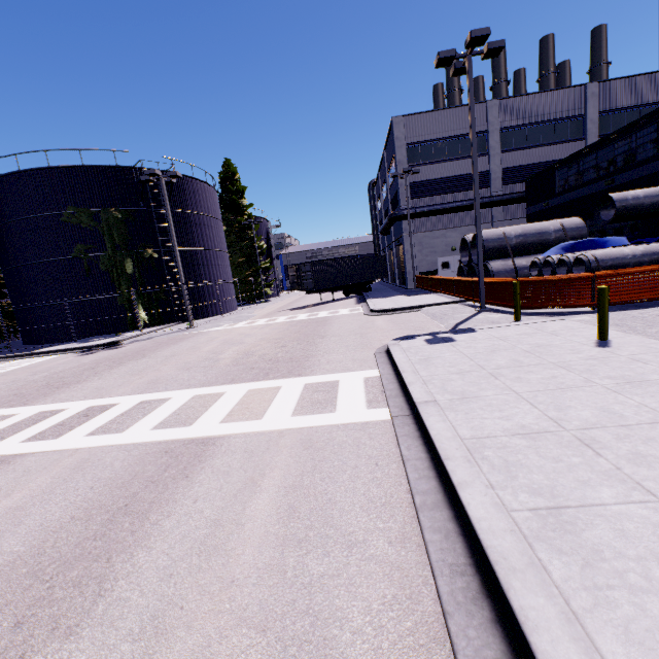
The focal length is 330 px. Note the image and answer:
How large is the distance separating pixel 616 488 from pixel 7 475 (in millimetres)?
8208

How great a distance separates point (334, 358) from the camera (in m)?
9.91

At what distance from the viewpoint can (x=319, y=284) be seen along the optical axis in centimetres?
2869

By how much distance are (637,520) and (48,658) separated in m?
4.61

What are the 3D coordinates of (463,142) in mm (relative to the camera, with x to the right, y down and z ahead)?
(11852, -16484, 29062)

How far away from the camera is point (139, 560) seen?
3227 millimetres

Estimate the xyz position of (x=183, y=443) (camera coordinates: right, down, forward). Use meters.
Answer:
(-2.49, 1.95, 5.64)

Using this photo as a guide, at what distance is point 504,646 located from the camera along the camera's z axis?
2068 mm

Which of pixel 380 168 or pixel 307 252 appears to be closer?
pixel 380 168

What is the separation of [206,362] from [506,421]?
9.92 meters

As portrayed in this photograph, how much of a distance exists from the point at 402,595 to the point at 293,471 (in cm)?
212

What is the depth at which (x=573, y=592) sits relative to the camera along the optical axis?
2.14 meters

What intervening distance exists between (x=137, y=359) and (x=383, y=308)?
12141 millimetres

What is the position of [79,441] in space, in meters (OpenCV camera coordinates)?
(-4.78, 2.14, 6.31)

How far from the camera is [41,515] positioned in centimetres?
416

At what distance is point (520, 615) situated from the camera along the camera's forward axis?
2.03 meters

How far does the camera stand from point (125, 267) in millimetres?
24844

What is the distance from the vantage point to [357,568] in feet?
9.26

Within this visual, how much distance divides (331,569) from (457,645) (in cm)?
109

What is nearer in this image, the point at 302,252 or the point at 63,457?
the point at 63,457

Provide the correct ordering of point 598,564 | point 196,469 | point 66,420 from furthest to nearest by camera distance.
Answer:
point 66,420
point 196,469
point 598,564

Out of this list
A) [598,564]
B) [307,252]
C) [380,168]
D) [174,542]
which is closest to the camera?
[598,564]

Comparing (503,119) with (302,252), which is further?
(302,252)
